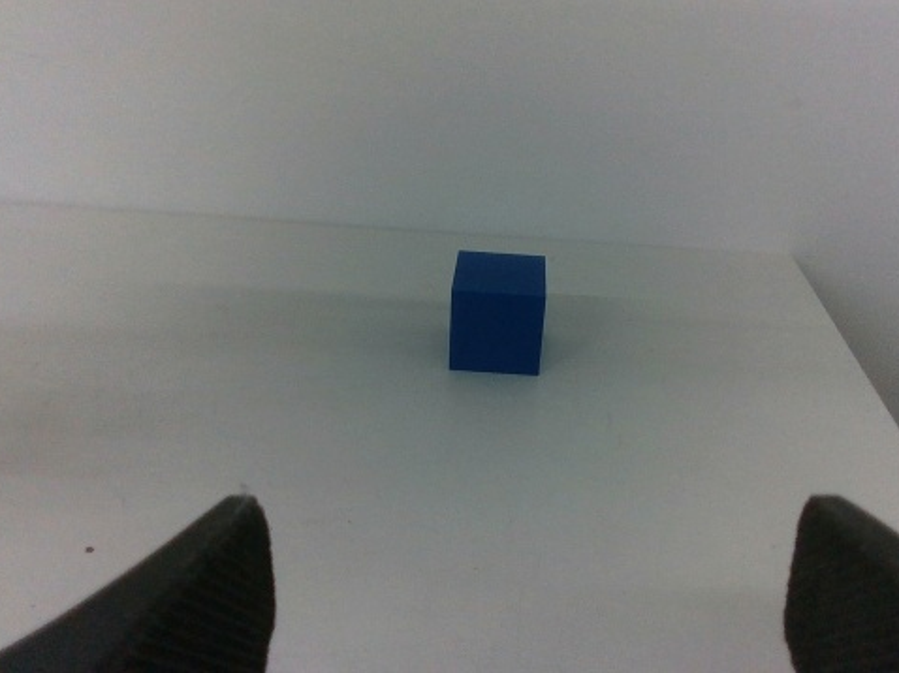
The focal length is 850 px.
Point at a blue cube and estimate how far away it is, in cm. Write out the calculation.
Position in the image: (499, 313)
Endpoints: (494, 373), (502, 255)
Size in the image = √((502 − 494)² + (373 − 255)²) = 118 px
True size ≈ 6.7 cm
Distance from the camera = focal length × true size ÷ size in the image = 850 × 6.7 ÷ 118 = 48.3 cm
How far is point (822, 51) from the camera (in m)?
0.579
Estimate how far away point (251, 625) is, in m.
0.109
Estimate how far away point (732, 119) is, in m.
0.602
